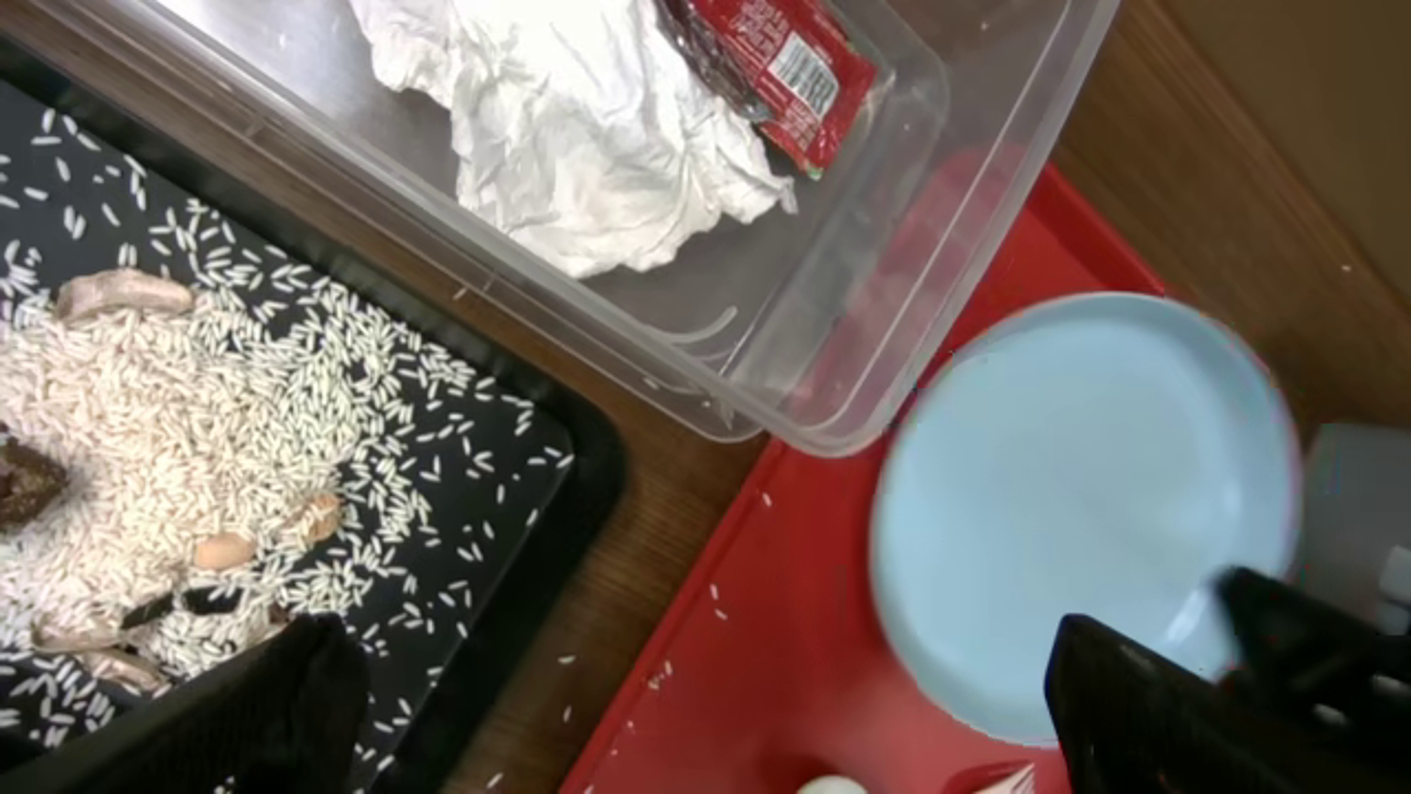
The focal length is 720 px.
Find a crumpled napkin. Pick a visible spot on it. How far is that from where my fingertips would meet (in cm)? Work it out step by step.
Where the fingertips would meet: pixel (699, 652), depth ≈ 9.5 cm
Crumpled napkin: pixel (572, 133), depth ≈ 24.2 cm
Forward = object depth − fingertip depth = 24.2 − 9.5 = 14.7 cm
Right of the fingertips ≈ -4.5 cm
Down from the fingertips ≈ -12.4 cm
Distance = √(forward² + right² + down²) = √(14.7² + (-4.5)² + (-12.4)²) = 19.8 cm
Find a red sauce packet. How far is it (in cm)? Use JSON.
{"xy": [770, 54], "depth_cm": 26.3}
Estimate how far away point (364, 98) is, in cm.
23.1
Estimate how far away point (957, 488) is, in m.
0.324
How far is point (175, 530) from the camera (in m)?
0.220
